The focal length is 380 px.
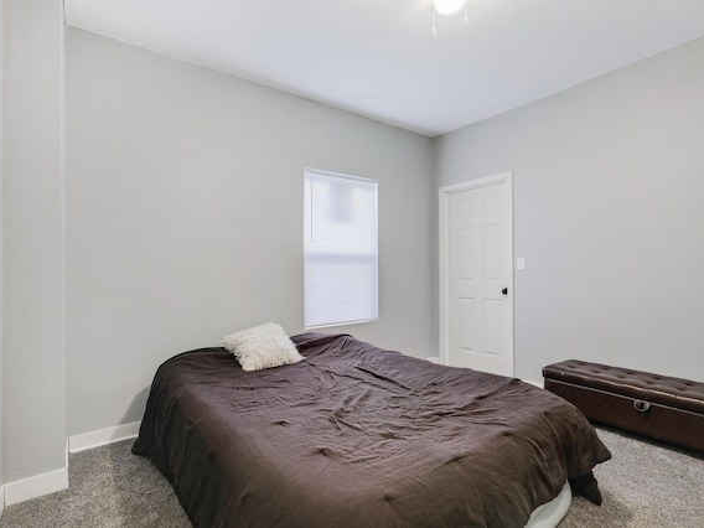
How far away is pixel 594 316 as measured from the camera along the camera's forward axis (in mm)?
3109

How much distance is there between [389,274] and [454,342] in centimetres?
108

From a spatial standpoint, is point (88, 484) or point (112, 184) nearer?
point (88, 484)

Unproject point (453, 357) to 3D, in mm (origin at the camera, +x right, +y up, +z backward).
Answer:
(1120, -1044, -4240)

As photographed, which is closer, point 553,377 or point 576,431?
point 576,431

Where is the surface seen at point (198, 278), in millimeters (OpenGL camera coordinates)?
(-1131, -106, -2740)

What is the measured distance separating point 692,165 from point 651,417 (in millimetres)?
1696

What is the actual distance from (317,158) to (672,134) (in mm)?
2654

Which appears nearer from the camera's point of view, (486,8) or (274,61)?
(486,8)

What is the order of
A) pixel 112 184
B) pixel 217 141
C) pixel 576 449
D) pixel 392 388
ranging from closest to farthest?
pixel 576 449, pixel 392 388, pixel 112 184, pixel 217 141

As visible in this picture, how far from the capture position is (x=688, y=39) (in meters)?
2.60

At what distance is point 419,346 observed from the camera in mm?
4203

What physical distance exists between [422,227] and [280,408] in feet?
9.78

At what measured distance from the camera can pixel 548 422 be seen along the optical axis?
1623 millimetres

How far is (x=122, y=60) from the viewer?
2467 mm

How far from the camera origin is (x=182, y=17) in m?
2.24

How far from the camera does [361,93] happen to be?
10.7 ft

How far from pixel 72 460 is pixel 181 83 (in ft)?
8.36

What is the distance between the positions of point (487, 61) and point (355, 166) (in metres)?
1.42

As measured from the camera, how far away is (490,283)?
3.86 metres

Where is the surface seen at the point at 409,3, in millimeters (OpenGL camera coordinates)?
(326, 1489, -2163)

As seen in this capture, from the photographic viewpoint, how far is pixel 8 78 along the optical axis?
1746 mm

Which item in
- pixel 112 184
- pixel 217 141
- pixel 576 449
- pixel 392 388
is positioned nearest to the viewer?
pixel 576 449
